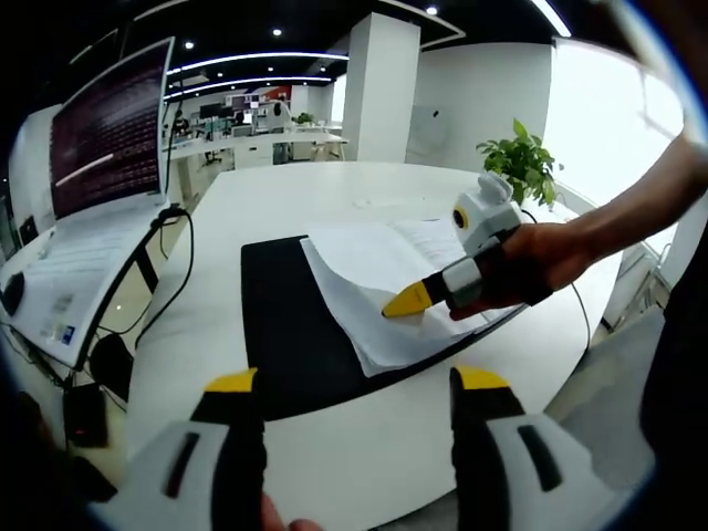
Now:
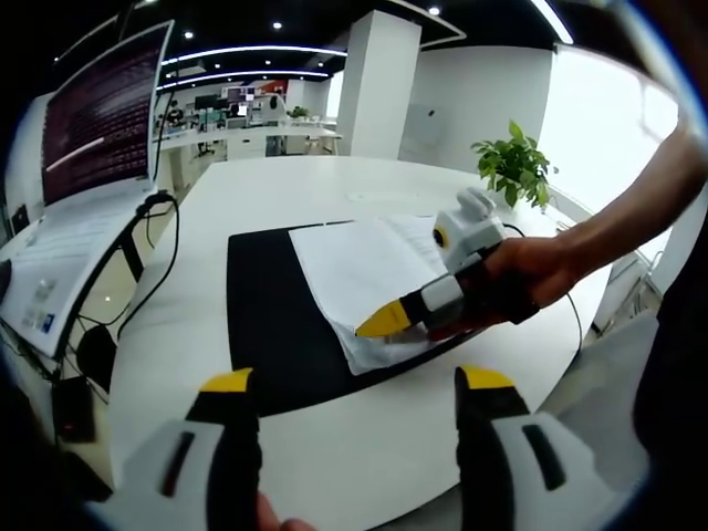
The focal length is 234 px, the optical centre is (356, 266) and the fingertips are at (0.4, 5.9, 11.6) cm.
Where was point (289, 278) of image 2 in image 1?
[301, 285]
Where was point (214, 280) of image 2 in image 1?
[228, 289]
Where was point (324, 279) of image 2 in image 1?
[336, 284]
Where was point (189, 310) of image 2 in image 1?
[205, 319]
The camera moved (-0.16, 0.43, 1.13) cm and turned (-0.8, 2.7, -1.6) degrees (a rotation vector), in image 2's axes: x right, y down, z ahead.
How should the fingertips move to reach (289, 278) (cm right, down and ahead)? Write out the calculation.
In image 1: (301, 285)
Lens distortion: small
Corrected for the turn = (301, 285) rotated by (0.8, -2.7, 1.6) degrees = (289, 280)
Disparity in y = 280 - 278 = 2 px, too small to triangulate
Depth ≈ 31.2 cm
Right of the camera ≈ -9.3 cm
Down from the camera ≈ 1.7 cm
Offset = (right, down, depth) - fingertips = (-9.3, 1.7, 31.2) - (0.4, 5.9, 11.6) = (-9.7, -4.2, 19.6) cm
Between the fingers? no
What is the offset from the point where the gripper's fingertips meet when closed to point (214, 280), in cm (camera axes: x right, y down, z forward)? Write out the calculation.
In image 1: (228, 289)
Lens distortion: too large to triangulate
Depth ≈ 28.5 cm
Right of the camera ≈ -20.2 cm
Down from the camera ≈ 2.0 cm
Offset = (right, down, depth) - fingertips = (-20.2, 2.0, 28.5) - (0.4, 5.9, 11.6) = (-20.6, -3.9, 16.9) cm
Between the fingers? no
